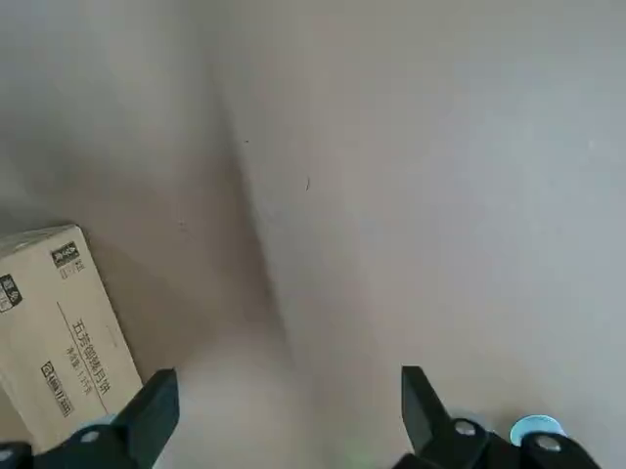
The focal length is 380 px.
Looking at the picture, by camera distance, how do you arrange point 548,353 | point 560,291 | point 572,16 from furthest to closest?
point 548,353, point 560,291, point 572,16

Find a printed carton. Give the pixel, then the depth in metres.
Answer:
(49,323), 0.475 metres

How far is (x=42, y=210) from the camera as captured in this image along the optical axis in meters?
0.55

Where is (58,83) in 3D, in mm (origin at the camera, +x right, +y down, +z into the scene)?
(-334, -200, 490)

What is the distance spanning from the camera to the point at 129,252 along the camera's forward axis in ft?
1.85

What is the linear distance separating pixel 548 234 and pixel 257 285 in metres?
0.42

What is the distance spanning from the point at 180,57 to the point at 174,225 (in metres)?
0.22

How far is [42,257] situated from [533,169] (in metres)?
0.64

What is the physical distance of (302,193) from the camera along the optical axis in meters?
0.52

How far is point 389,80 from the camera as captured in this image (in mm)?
466

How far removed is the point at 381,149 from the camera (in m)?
0.49

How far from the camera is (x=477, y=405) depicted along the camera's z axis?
621 mm

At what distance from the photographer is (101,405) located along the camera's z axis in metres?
0.55

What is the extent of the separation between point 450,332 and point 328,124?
36.0 centimetres

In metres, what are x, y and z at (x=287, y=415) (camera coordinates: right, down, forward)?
(-0.047, 0.311, 0.652)

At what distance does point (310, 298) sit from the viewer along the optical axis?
572 millimetres

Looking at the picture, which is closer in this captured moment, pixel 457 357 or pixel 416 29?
pixel 416 29

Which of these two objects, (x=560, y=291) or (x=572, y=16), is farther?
(x=560, y=291)
